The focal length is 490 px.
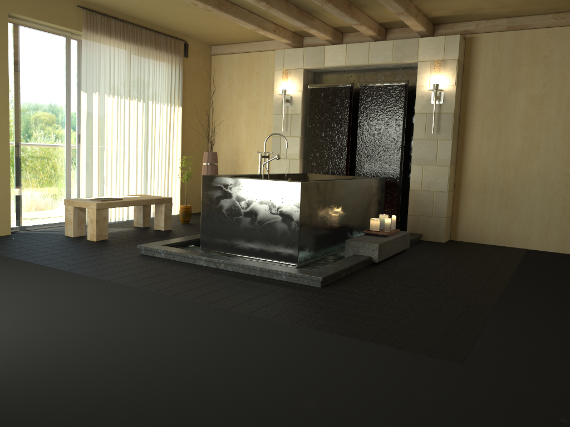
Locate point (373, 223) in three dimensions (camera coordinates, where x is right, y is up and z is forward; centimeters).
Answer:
(90, -18, 503)

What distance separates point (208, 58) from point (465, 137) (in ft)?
13.6

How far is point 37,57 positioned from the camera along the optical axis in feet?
18.2

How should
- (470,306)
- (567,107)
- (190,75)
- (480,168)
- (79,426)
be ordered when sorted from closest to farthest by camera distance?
(79,426) → (470,306) → (567,107) → (480,168) → (190,75)

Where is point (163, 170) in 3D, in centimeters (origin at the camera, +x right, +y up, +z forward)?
(-175, 51, 713)

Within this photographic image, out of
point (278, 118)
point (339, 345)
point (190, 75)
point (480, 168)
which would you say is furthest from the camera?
point (190, 75)

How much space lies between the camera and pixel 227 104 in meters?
7.77

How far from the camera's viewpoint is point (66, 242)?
16.3ft

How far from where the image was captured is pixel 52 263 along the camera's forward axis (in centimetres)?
405

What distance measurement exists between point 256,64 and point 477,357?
592 centimetres

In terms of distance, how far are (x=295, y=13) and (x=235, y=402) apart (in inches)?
186

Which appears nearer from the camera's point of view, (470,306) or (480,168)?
(470,306)

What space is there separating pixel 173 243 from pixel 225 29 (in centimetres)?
347

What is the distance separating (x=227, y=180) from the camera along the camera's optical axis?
4.49m

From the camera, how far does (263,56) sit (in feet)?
24.2

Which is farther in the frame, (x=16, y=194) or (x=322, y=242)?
(x=16, y=194)

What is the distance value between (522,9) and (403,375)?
4757 millimetres

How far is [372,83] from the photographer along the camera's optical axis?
623 cm

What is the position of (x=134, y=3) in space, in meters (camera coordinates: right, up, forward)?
(-1.75, 2.36, 5.74)

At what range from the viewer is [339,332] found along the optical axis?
2729 millimetres

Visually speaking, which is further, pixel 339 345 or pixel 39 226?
pixel 39 226

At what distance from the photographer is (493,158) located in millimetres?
5868

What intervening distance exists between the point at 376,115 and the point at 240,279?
3.33 meters
